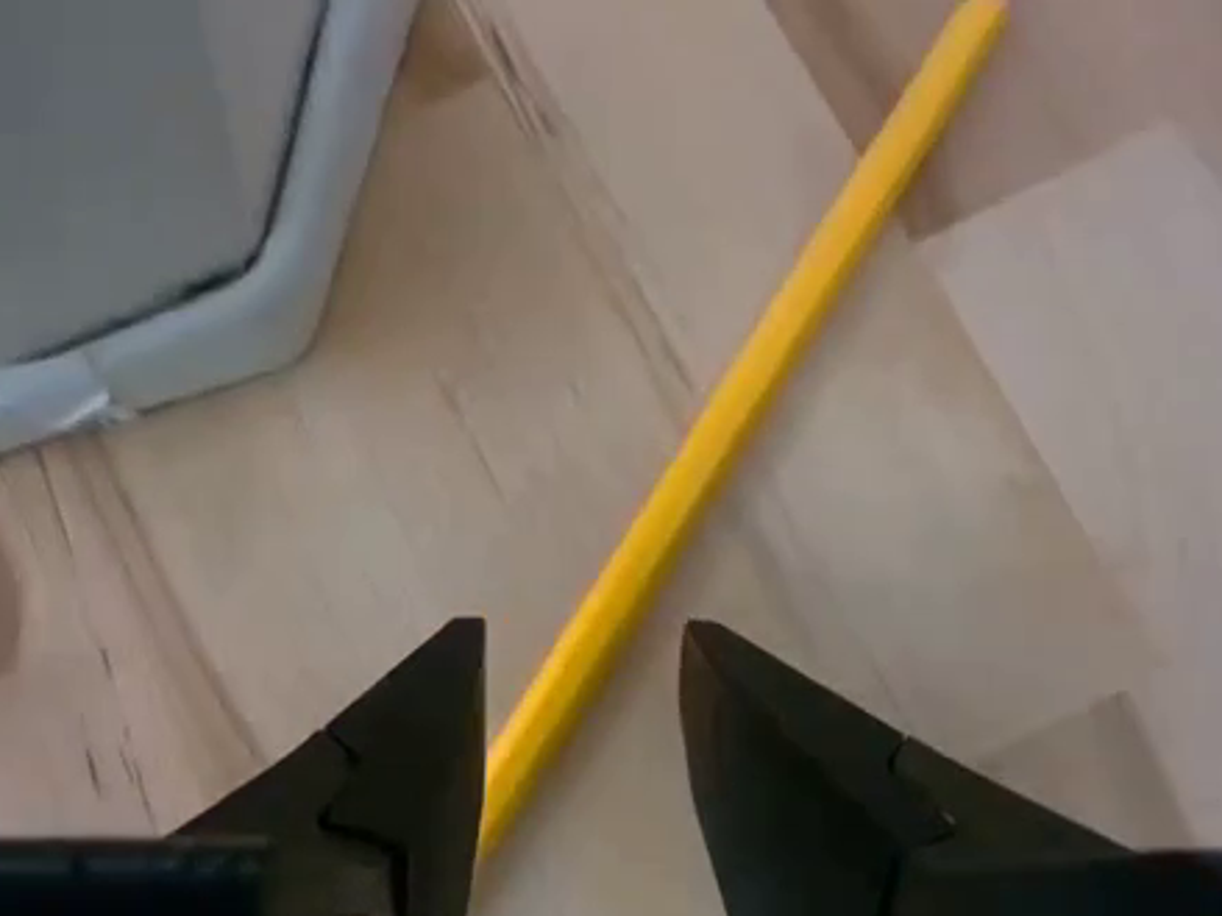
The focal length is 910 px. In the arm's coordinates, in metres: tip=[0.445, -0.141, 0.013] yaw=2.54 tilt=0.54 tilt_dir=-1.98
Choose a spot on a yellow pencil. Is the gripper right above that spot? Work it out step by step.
Yellow pencil: pixel (733, 446)
Going straight down, the gripper lands at: (602, 667)
Gap right in the image: about 0.020 m
Gap up in the image: about 0.032 m
Image right, in the arm's axes = (cos(yaw), sin(yaw)) = (cos(2.54), sin(2.54)) = (-0.824, 0.566)
Image up, in the arm's axes = (-sin(yaw), cos(yaw)) = (-0.566, -0.824)
Move = gap right * image right + gap up * image up = 0.020 * (-0.824, 0.566) + 0.032 * (-0.566, -0.824) = (-0.035, -0.015) m
New position = tip + move = (0.445, -0.141) + (-0.035, -0.015) = (0.410, -0.156) m
Length of the move = sqrt((-0.035)^2 + (-0.015)^2) = 0.038 m
Lined up (within 0.02 m)? 0.038 >= 0.02, so no
